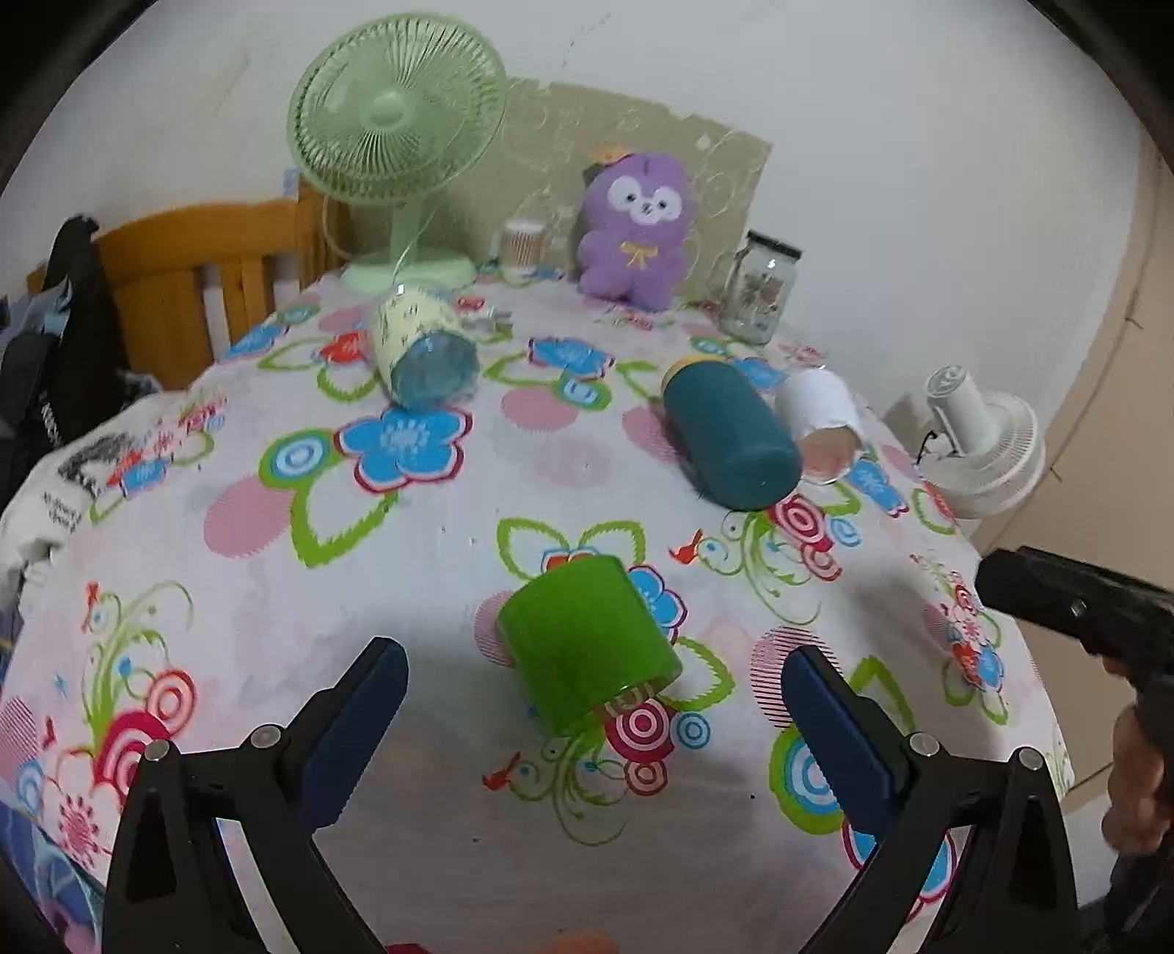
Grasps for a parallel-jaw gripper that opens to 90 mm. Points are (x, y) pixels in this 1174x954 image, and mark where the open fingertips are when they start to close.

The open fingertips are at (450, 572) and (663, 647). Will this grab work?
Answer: No

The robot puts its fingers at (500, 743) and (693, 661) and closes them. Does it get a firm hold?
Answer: Yes

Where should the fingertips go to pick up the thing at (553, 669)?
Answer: [[537, 568], [646, 760]]

